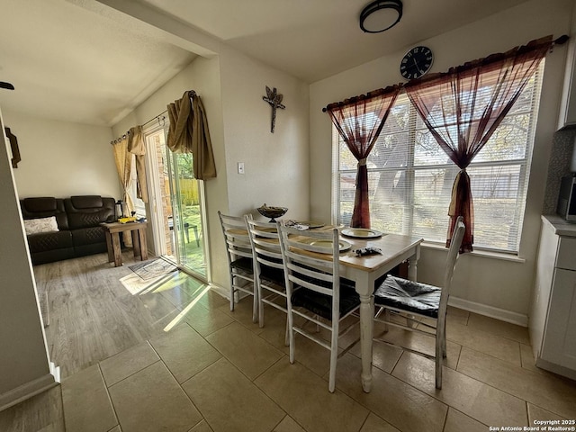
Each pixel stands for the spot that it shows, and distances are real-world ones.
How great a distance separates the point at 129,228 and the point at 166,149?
141cm

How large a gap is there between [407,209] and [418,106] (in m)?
0.98

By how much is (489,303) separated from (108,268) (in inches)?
184

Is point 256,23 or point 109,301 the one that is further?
point 109,301

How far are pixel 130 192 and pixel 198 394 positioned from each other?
444 cm

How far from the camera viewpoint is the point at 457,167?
204 cm

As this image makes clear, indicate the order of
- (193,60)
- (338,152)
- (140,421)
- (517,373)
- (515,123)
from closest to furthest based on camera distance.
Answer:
(140,421)
(517,373)
(515,123)
(193,60)
(338,152)

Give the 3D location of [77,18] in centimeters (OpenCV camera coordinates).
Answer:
(-160, -150, 172)

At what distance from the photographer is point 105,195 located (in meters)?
4.86

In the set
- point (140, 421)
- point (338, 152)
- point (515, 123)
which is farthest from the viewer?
point (338, 152)

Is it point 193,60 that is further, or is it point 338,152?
point 338,152

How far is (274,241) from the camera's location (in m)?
1.80

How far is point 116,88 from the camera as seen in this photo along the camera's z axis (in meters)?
2.98

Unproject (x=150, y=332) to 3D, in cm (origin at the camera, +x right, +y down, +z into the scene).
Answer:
(-115, 98, 191)

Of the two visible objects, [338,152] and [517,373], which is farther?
[338,152]

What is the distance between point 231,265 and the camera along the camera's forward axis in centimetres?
215

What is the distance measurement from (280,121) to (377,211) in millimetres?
1520

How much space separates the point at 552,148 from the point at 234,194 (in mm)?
2539

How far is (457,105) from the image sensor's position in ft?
6.25

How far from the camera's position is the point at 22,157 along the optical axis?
3926 mm

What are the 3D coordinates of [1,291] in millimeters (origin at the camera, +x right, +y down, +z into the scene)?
(-1595, 418, 1262)

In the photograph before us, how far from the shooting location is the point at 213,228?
2504 mm

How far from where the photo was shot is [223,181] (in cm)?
224
